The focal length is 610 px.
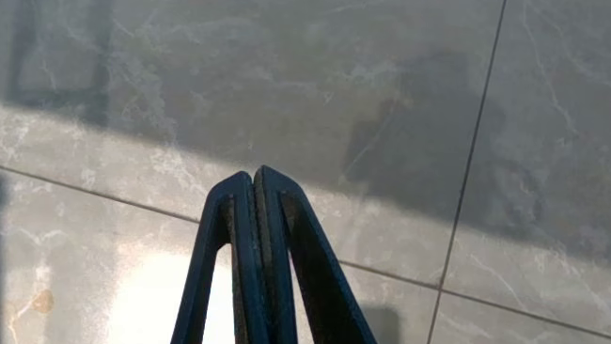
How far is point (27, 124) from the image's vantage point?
675mm

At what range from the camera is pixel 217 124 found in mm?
693

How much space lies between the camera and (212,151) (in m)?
0.683

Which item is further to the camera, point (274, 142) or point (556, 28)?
point (556, 28)

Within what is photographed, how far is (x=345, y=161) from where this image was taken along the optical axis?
0.692 metres

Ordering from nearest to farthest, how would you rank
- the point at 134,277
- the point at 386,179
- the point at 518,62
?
the point at 134,277 < the point at 386,179 < the point at 518,62

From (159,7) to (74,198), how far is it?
252mm

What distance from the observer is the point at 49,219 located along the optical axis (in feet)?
2.125

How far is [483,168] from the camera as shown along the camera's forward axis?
27.66 inches

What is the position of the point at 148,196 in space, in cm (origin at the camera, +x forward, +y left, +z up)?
(66.4, 17.7, -2.8)

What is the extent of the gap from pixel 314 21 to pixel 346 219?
0.786ft

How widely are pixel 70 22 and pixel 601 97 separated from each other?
2.022 ft

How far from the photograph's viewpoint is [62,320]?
2.035 ft

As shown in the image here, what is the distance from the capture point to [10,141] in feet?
2.190

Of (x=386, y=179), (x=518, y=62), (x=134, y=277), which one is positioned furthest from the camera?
(x=518, y=62)

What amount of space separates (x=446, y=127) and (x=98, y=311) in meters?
0.437

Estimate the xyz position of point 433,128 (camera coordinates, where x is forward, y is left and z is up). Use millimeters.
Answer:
(710, -139, 47)

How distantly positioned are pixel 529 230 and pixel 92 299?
0.478m

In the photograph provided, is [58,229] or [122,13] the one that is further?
[122,13]

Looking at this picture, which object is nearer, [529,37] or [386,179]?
[386,179]

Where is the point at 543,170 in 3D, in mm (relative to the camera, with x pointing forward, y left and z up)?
(708, -255, 0)

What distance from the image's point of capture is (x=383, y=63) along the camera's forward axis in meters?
0.727

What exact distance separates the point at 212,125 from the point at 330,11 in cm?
19.5
